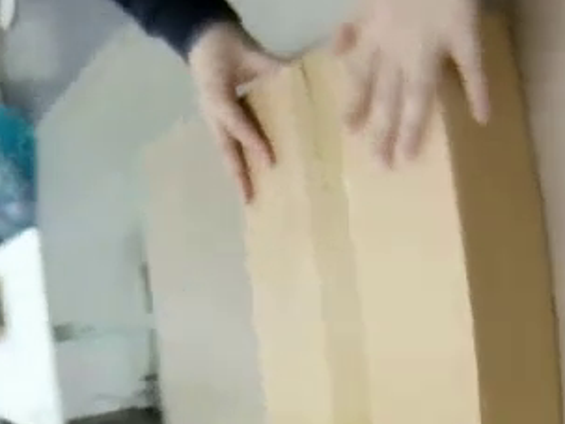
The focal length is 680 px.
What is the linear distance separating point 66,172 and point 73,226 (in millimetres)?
306

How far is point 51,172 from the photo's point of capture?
148.63 inches

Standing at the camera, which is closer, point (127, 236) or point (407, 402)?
point (407, 402)

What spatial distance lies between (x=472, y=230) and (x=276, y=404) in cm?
26.0

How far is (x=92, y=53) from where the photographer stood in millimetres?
3235

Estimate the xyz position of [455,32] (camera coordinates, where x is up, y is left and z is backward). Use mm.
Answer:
(116, -111, -418)

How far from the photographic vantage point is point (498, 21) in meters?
0.477

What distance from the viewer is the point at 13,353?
1893mm

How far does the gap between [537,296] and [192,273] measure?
0.545m

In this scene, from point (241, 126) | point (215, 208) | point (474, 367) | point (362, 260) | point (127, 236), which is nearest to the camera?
point (474, 367)

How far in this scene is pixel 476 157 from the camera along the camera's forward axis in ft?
1.446

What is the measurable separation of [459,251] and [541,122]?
0.137 metres

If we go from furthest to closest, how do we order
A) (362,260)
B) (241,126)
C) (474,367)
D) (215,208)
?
(215,208)
(241,126)
(362,260)
(474,367)

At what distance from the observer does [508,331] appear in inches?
17.21

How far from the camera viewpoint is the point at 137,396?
120.60 inches

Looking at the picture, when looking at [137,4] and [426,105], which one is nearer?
[426,105]

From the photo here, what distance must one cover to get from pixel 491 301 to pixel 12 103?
14.723 feet

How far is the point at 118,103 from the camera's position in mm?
3033

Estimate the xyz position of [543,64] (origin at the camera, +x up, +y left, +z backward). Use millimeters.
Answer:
(114, -195, -478)

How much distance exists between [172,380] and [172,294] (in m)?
0.130

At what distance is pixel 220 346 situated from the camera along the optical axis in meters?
0.859

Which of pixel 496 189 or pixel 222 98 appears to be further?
pixel 222 98

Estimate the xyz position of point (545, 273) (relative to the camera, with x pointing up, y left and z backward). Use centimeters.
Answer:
(-4.1, -19.3, -47.2)
